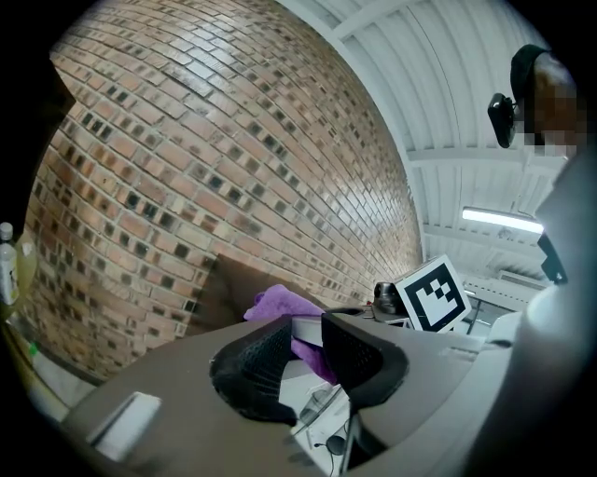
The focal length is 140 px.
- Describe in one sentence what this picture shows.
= A fisheye view shows a black two-fingered gripper over a grey table with a purple cloth, a white object and a black-and-white square marker, beside a brick wall and under a white ceiling.
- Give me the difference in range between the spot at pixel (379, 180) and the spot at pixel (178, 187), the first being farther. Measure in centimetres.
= 59.2
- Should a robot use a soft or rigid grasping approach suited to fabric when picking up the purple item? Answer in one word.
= Soft
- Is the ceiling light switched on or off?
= The ceiling light is switched on.
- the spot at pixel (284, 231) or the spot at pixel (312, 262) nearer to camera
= spot at pixel (284, 231)
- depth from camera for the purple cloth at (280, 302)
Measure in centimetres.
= 17.3
